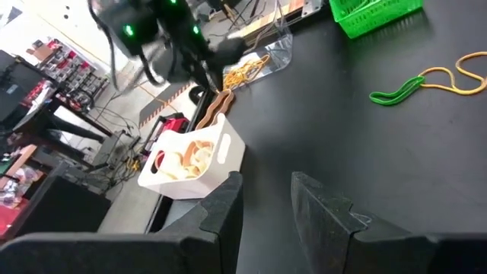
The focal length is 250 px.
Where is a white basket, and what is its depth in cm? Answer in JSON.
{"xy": [192, 189], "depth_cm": 43.8}
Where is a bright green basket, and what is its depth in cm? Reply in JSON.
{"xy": [361, 15], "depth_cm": 45.7}
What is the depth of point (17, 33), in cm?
435.2
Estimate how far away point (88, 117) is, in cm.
312.3
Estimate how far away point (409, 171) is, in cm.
29.0
